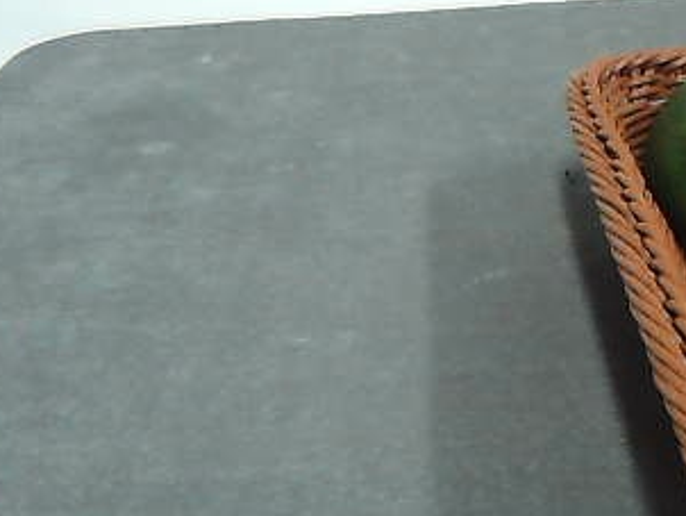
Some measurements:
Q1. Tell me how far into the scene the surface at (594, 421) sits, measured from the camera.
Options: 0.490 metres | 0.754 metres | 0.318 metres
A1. 0.318 metres

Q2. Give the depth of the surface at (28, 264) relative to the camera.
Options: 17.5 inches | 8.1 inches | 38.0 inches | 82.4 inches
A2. 17.5 inches

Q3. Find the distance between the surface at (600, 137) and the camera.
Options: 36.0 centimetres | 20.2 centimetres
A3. 36.0 centimetres

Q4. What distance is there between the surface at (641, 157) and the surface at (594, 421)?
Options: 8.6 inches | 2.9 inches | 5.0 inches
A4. 5.0 inches

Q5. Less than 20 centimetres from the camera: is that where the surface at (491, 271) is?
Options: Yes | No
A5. No

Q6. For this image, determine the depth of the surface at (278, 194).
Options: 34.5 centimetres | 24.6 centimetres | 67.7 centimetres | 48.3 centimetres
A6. 48.3 centimetres

